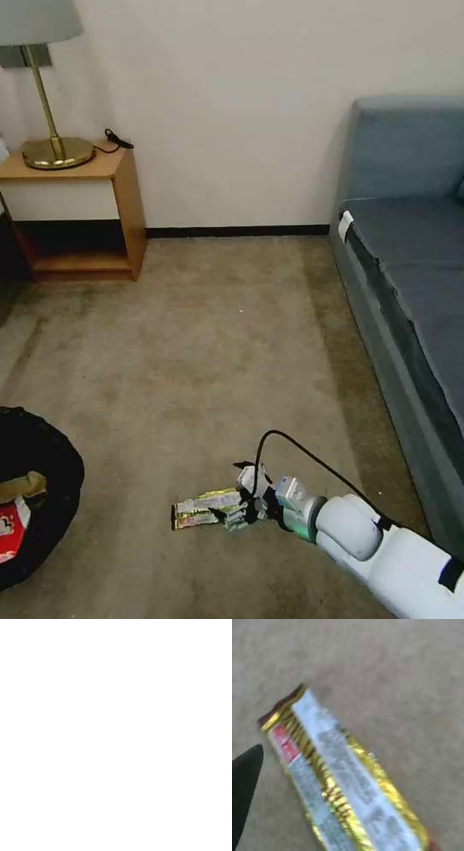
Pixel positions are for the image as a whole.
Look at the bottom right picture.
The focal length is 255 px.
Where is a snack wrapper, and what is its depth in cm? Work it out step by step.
Pixel: (350, 795)
Opposite edges: (310, 823), (391, 782)
Size in pixels = √((391 - 310)² + (823 - 782)²) = 91 px
Actual size ≈ 7.2 cm
Distance = focal length × actual size / size in pixels = 255 × 7.2 / 91 = 20.2 cm
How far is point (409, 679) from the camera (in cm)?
27.0
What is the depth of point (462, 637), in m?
0.301
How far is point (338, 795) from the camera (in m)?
0.208
